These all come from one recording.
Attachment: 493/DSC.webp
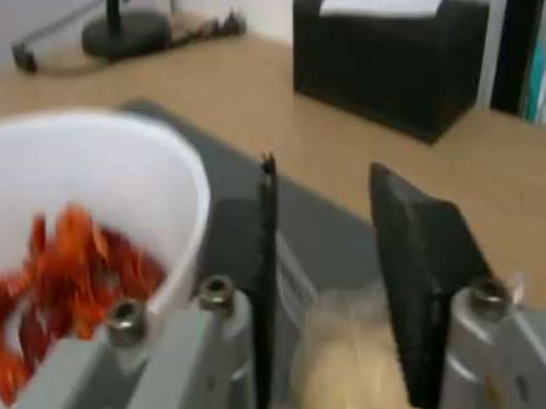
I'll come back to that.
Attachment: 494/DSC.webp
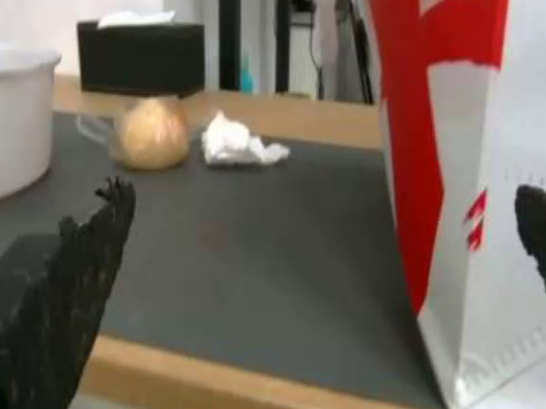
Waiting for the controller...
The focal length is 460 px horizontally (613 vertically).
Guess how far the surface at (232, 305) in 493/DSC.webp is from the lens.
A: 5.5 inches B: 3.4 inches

B

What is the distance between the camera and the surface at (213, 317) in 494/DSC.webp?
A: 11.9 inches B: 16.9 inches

A

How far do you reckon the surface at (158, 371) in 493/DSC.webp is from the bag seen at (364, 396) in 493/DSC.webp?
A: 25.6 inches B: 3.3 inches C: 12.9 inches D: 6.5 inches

D

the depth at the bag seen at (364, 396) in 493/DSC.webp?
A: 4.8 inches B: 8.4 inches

B

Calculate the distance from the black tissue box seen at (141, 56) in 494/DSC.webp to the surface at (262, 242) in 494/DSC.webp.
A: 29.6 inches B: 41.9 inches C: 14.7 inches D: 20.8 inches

D

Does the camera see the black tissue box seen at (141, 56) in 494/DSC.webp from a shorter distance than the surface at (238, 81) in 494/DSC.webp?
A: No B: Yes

B

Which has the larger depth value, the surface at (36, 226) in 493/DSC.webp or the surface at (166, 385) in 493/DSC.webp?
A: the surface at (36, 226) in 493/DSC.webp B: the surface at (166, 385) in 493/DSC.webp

A

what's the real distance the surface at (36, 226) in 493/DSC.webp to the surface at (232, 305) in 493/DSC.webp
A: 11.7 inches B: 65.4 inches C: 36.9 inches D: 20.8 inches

A

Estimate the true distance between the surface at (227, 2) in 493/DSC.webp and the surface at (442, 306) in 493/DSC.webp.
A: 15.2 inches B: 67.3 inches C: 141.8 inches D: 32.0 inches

D

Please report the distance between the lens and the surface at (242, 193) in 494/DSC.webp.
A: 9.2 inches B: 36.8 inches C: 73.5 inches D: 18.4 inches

D

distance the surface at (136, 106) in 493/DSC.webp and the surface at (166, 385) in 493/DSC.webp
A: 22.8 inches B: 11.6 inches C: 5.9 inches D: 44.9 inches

A

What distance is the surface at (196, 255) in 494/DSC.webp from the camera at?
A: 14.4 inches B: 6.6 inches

A

